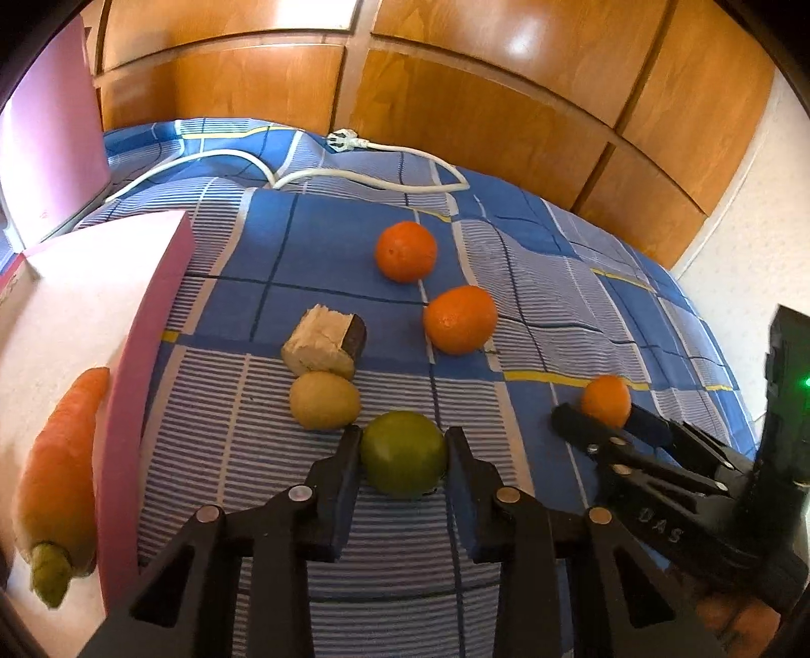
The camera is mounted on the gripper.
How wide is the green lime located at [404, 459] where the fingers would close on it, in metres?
0.03 metres.
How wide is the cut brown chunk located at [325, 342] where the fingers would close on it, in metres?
0.03 metres.
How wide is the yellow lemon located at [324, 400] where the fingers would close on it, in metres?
0.03 metres.
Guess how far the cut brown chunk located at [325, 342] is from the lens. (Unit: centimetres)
12 centimetres.
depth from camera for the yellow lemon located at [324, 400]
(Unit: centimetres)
11 centimetres.
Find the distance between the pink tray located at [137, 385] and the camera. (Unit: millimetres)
93 millimetres.
